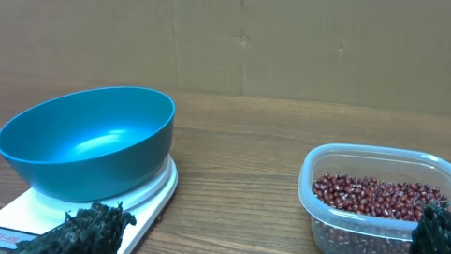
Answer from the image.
1. Do I correct left or right to get aligned with the blue bowl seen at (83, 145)?
left
2. to reach the white scale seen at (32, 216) do the jaws go right? Return a boolean.
False
3. Still short of the white scale after the jaws advance 0.06 meters straight ahead? Return a boolean.
True
4. How far ahead of your fingertips is the blue bowl, counting only the way the gripper faces? [m] Digits only.
0.25
